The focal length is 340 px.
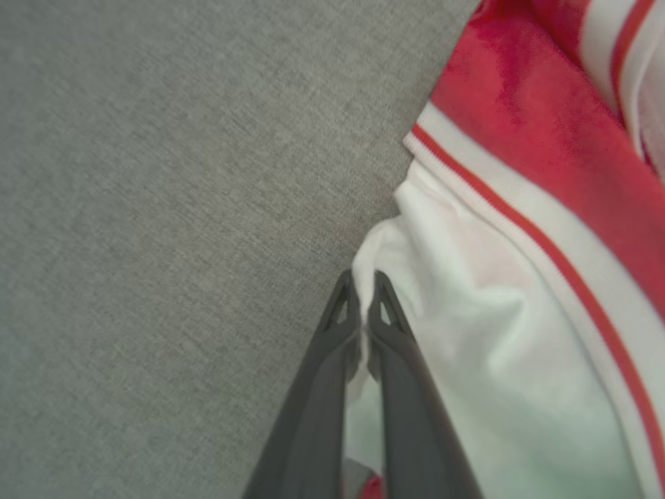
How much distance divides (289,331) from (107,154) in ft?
0.293

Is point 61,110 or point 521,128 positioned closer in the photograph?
point 521,128

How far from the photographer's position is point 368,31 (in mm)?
116

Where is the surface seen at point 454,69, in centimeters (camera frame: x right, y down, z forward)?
(3.9, -5.7, 10.5)

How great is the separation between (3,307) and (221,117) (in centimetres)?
10.7

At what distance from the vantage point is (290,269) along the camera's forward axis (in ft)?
0.378

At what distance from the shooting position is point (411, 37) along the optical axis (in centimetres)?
11.5

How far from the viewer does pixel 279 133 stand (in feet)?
0.382

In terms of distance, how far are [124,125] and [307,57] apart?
0.068m

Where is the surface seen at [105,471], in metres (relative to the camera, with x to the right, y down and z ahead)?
(-0.083, 0.081, 0.125)

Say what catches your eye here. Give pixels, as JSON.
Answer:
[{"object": "garment", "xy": [531, 278]}]

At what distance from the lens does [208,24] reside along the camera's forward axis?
119 mm

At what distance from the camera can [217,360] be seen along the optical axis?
118 millimetres

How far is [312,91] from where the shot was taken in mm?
116

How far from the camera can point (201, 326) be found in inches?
4.66

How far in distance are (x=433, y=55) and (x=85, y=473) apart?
19.6 centimetres

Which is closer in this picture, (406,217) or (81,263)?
(406,217)

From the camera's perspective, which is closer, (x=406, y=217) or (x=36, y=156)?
(x=406, y=217)
